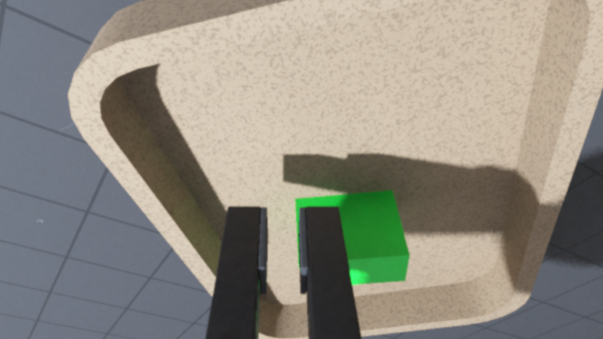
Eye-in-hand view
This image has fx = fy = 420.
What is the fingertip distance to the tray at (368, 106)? approx 0.044 m
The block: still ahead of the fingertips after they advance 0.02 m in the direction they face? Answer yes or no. no
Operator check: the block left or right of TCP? Confirmed: right.
